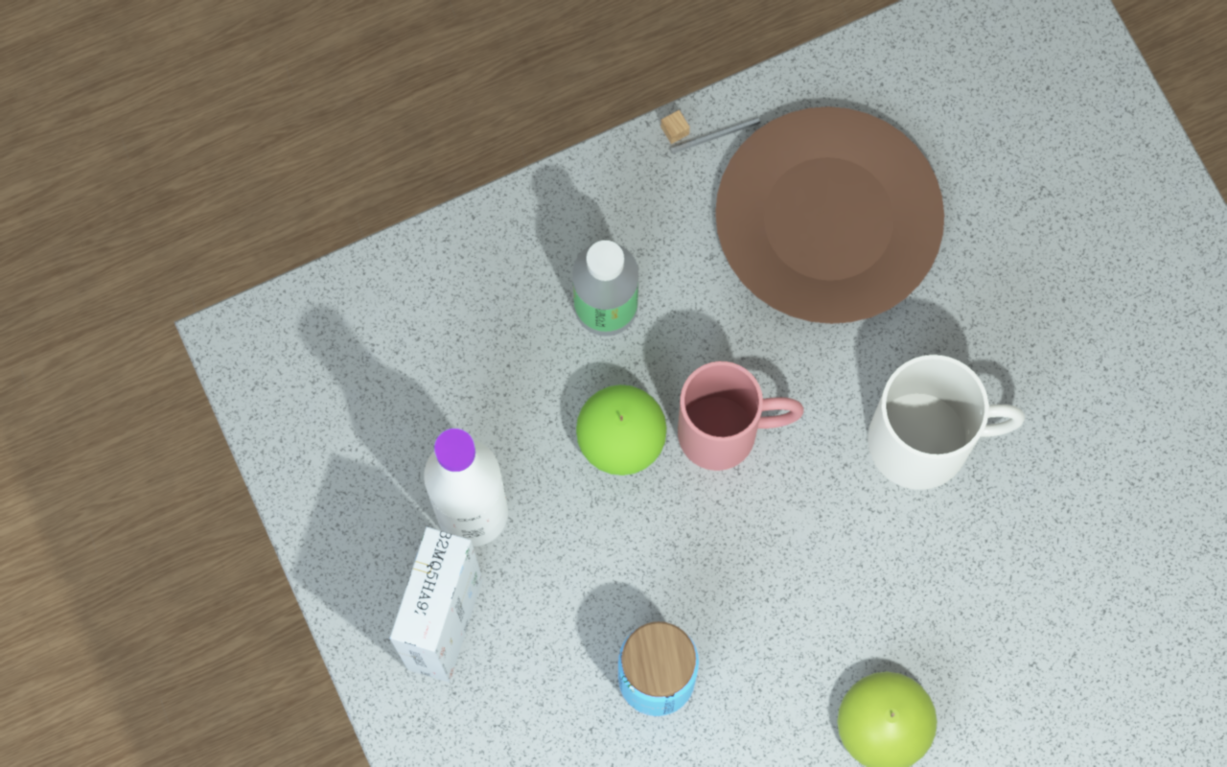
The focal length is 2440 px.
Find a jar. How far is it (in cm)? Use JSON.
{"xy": [658, 668], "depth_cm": 190.5}
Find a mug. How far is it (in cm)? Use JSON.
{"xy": [933, 422], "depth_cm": 206.9}
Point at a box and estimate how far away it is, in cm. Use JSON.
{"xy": [437, 604], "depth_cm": 186.2}
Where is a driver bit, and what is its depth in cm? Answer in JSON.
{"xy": [715, 135], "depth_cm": 213.5}
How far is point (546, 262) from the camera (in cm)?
211.1
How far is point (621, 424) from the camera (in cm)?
200.1
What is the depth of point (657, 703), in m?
1.926
